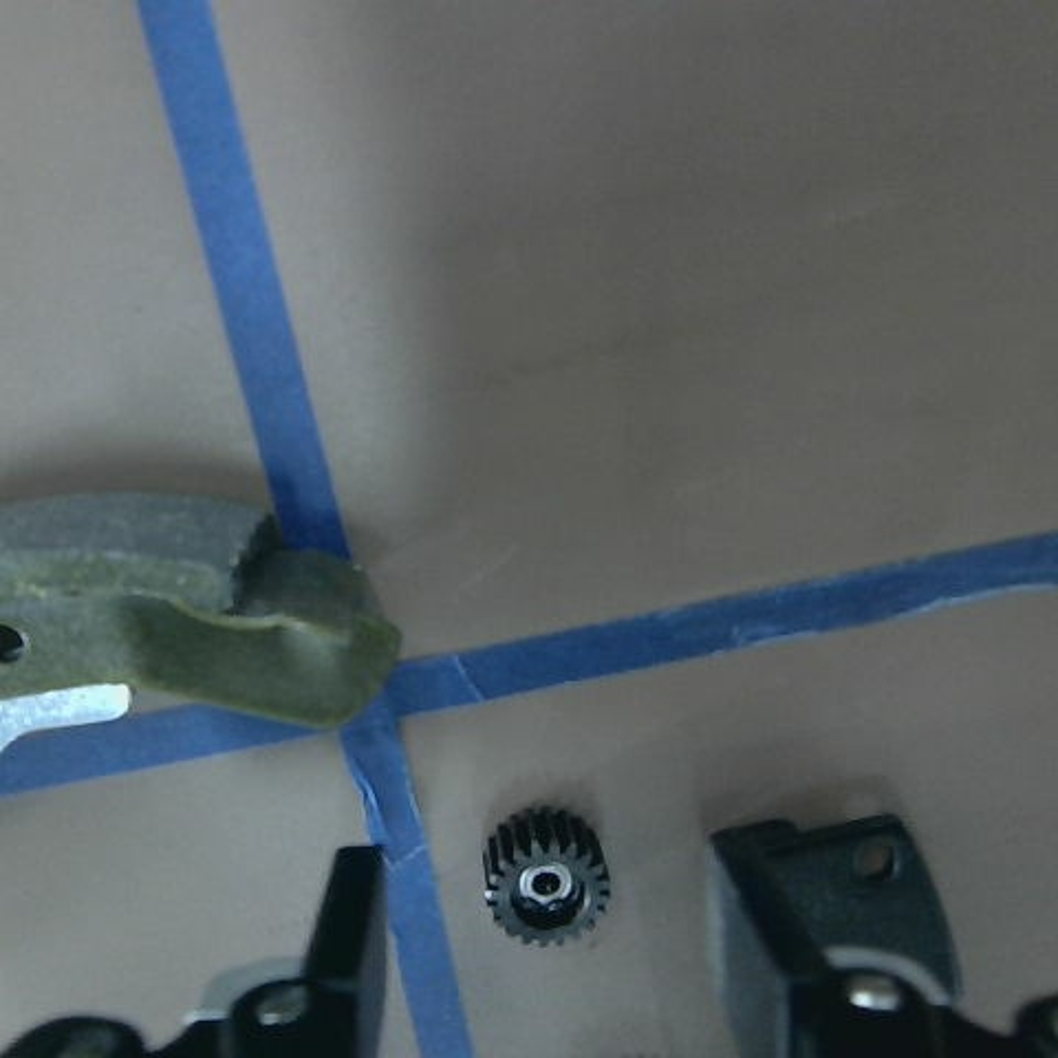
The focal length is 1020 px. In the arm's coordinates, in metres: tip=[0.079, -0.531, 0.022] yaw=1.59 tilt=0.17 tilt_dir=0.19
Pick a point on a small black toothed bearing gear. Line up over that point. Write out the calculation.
Small black toothed bearing gear: pixel (543, 860)
Spot straight below the gripper: (527, 801)
Gap right in the image ~ 0.002 m
Gap up in the image ~ -0.009 m
Image right, in the arm's axes = (cos(yaw), sin(yaw)) = (cos(1.59), sin(1.59)) = (-0.019, 1.000)
Image up, in the arm's axes = (-sin(yaw), cos(yaw)) = (-1.000, -0.019)
Move = gap right * image right + gap up * image up = 0.002 * (-0.019, 1.000) + (-0.009) * (-1.000, -0.019) = (0.009, 0.002) m
Goal = tip + move = (0.079, -0.531) + (0.009, 0.002) = (0.088, -0.529) m
Length of the move = sqrt(0.009**2 + 0.002**2) = 0.009 m
Already lined up (within 0.02 m)? 0.009 < 0.02, so yes
